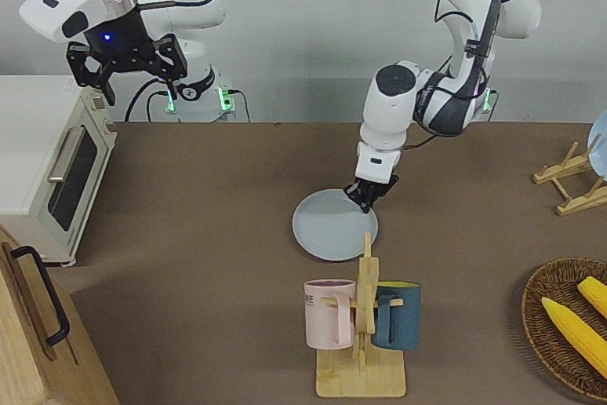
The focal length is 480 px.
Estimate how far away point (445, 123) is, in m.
0.86
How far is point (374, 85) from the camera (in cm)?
81.9
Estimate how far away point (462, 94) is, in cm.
85.0
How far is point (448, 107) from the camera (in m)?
0.85
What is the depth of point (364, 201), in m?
1.04
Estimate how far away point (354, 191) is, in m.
1.00
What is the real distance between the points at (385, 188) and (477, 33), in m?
0.36
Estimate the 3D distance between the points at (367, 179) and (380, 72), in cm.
19.2
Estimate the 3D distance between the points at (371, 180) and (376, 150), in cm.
5.6
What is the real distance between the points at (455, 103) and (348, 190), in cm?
28.1
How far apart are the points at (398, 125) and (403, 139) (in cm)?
5.6
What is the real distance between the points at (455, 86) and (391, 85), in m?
0.13
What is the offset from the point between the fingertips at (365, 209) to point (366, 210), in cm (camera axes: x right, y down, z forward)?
0.3, 0.2, -1.5
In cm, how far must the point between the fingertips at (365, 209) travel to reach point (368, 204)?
2.6
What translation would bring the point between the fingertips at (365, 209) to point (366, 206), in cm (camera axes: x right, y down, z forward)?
0.2, -0.9, -3.1
